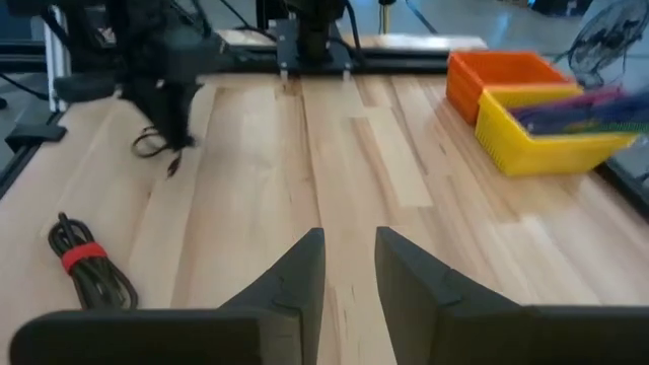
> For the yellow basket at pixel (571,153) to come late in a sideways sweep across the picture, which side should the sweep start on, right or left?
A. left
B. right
A.
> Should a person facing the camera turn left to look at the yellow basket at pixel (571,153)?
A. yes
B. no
A.
